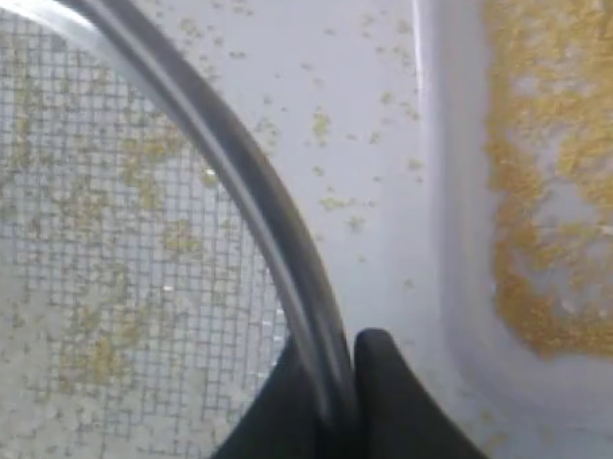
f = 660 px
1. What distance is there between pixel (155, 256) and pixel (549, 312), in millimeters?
Somewhere around 112mm.
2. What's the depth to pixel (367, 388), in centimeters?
Close to 9.6cm.
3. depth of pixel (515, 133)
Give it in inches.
7.3in, roughly.
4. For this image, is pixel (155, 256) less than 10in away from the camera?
yep
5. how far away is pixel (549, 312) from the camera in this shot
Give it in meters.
Maybe 0.179m.
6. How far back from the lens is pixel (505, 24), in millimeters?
Pixel (505, 24) sits about 188mm away.
